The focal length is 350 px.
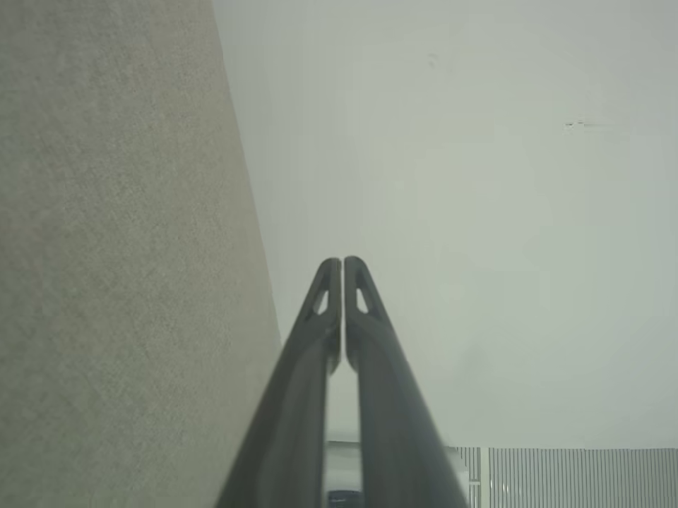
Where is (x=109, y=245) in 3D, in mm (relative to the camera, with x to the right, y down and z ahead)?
(-114, -4, 176)

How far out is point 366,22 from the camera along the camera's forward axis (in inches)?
16.99

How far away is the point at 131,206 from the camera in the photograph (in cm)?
18.9

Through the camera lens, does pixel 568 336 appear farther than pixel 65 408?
Yes

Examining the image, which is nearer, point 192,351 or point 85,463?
point 85,463

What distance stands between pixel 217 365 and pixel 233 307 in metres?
0.053

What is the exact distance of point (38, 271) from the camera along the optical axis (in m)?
0.141

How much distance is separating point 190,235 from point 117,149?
0.081 meters

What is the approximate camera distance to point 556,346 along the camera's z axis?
664 millimetres

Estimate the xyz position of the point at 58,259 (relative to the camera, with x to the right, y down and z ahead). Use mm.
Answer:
(-119, 3, 149)

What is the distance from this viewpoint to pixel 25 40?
0.419 feet

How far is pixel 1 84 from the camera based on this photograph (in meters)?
0.121

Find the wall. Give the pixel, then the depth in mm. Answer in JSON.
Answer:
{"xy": [542, 211], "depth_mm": 526}

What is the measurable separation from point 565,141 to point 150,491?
600 mm

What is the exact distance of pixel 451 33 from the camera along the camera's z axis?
1.402ft

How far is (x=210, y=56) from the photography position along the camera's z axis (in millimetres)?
268

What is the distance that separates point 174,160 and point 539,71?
46.7 centimetres

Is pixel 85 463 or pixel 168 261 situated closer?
pixel 85 463
